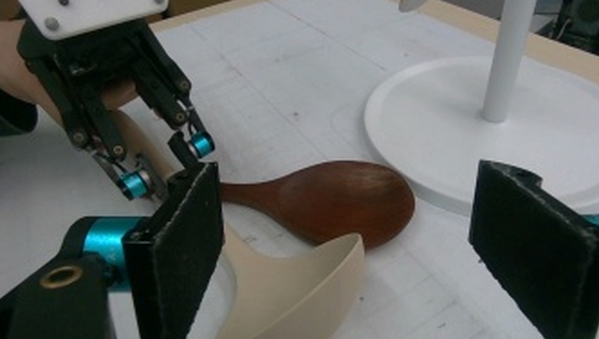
Query: how far away is the surface at x=350, y=31 from the camera in this shot
Answer in centimetres.
Result: 48.9 cm
Query: Which lies at the greater depth: the surface at x=459, y=175 or the surface at x=565, y=265?
Result: The surface at x=459, y=175
Query: I'd like to know which is nearer the camera: the surface at x=372, y=164 or the surface at x=516, y=231.
Result: The surface at x=516, y=231
Query: Checking: how far is the surface at x=372, y=164 from the surface at x=459, y=175? Answer in centimetres.
Result: 6.0 cm
Query: Which object lies further away from the lens, the surface at x=453, y=17 or the surface at x=520, y=249?
Result: The surface at x=453, y=17
Query: Give the 3D distance separating the surface at x=565, y=265 and the surface at x=516, y=231. Answer in centimetres.
Result: 1.5 cm
